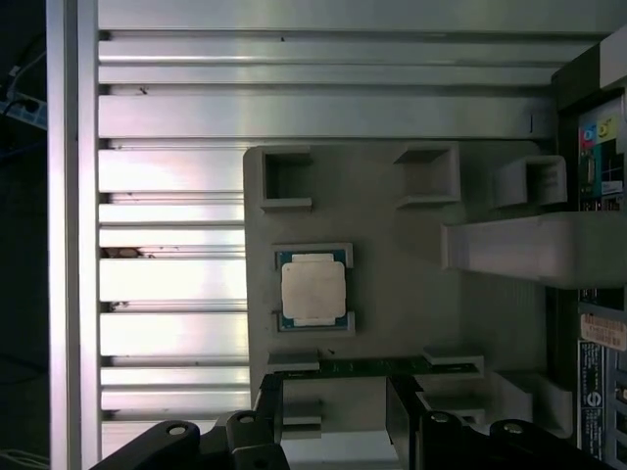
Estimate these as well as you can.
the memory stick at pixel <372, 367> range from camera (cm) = 27.0
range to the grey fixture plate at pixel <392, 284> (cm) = 27.9
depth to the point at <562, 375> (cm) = 27.4
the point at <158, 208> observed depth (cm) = 28.3
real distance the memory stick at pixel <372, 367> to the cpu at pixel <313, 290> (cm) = 6.9
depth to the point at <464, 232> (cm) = 24.5
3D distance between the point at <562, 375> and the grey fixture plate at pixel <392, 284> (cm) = 13.8
